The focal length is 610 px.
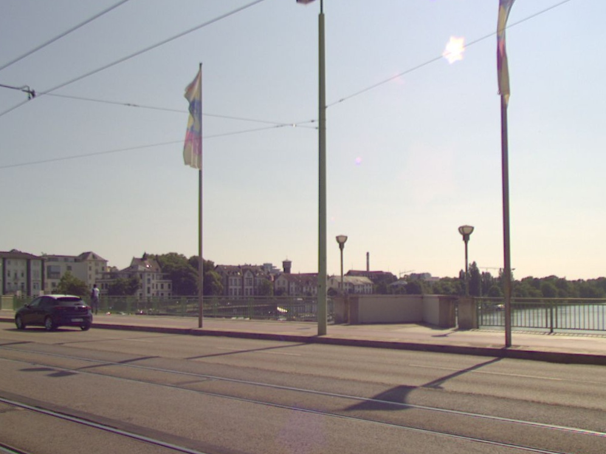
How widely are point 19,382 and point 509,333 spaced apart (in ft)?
47.0

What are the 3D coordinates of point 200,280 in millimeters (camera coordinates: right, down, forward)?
(-3877, 1964, 22887)

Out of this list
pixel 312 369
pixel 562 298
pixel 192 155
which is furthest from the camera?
pixel 192 155

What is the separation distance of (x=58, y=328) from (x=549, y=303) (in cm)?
1764

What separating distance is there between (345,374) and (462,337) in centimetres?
782

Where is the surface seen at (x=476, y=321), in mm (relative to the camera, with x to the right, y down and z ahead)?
(5913, 3162, 20569)

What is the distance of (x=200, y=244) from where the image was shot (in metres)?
23.0

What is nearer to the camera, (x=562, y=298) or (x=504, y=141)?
(x=504, y=141)

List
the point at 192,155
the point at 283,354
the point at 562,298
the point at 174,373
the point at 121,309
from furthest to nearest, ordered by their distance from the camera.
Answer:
the point at 121,309 → the point at 192,155 → the point at 562,298 → the point at 283,354 → the point at 174,373

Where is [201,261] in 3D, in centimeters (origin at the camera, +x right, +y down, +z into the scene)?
(-386, 128, 2296)

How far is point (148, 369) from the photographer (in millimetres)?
10561

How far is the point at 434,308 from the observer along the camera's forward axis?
22236 mm

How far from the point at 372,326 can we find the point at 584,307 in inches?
288

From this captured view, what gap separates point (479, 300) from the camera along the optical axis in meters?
20.4

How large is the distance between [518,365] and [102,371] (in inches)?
322

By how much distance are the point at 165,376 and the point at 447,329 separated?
42.7 feet

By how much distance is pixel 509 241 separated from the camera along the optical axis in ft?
49.6

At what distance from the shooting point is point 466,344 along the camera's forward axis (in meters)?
15.6

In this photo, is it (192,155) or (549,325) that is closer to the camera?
(549,325)

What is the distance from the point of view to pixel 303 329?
849 inches

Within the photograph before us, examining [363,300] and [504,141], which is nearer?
[504,141]

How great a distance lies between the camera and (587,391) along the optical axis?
8761 millimetres

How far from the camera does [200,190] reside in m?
23.3
